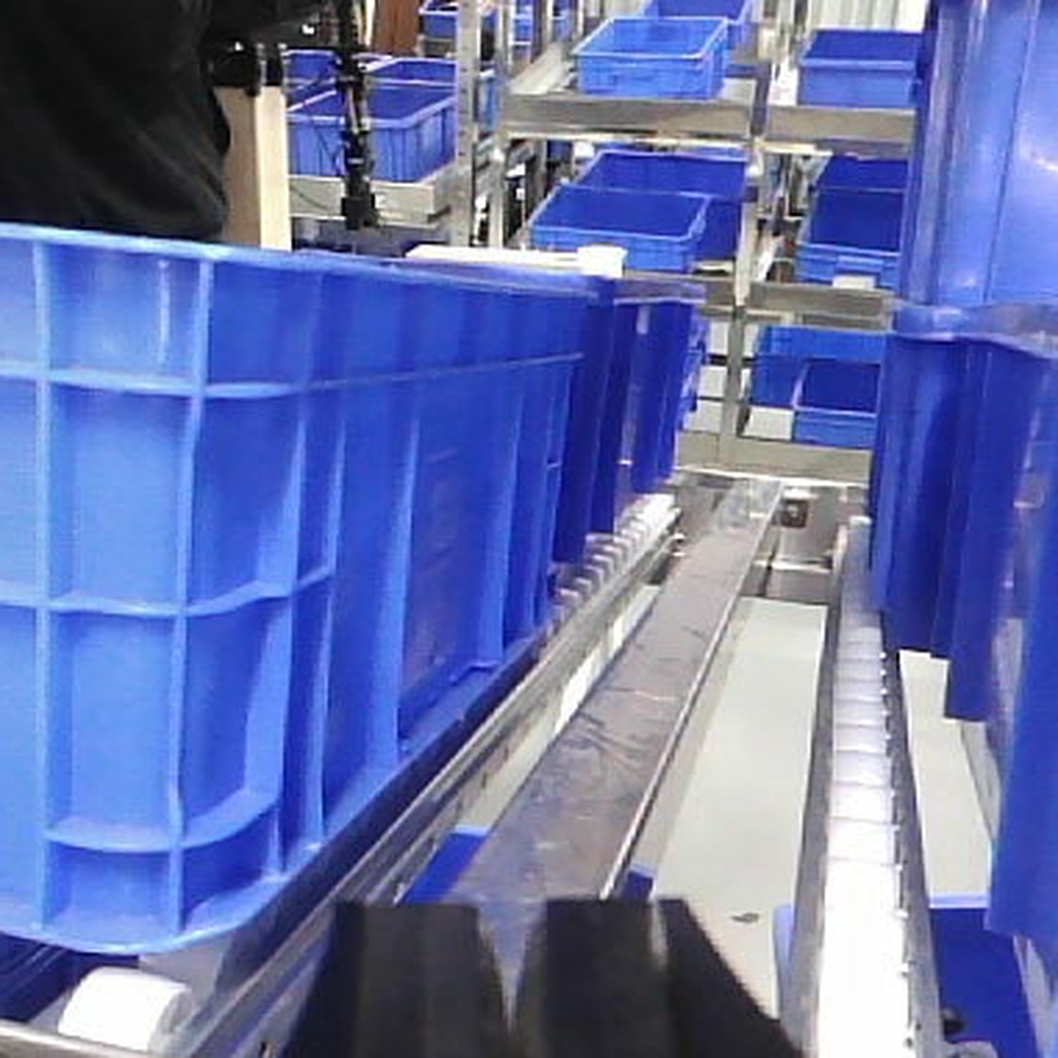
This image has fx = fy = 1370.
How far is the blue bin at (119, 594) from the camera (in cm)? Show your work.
Real size ≈ 16.1 cm
Edges: (87, 947), (152, 242)
Size in the image = √((152 - 87)² + (947 - 242)²) = 708 px
Depth = focal length × real size / size in the image = 1370 × 16.1 / 708 = 31.2 cm
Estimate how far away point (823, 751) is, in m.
0.564
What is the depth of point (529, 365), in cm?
54.6
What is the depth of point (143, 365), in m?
0.287
